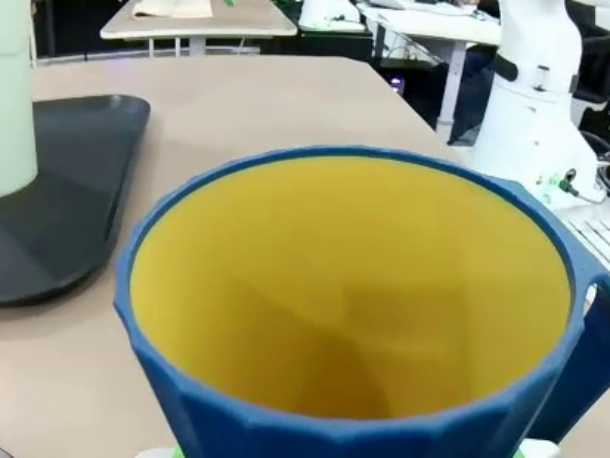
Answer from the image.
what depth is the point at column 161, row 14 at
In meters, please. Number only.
1.688
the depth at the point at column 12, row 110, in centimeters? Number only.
34.9
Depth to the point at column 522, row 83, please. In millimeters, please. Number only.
632
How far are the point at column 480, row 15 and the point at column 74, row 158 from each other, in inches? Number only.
84.7
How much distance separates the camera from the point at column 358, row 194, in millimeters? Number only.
116
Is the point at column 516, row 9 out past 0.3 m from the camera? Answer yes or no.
Yes.
